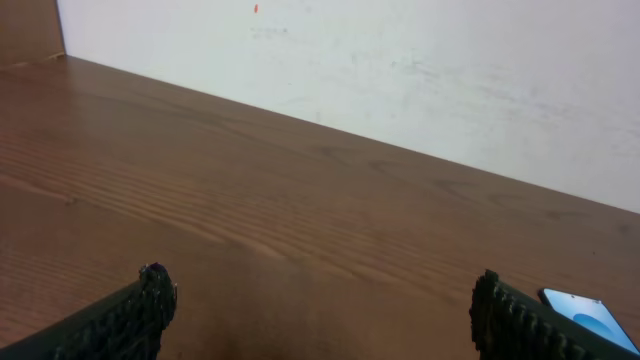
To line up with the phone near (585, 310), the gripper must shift right.
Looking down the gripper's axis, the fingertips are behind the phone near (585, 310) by 0.182 metres.
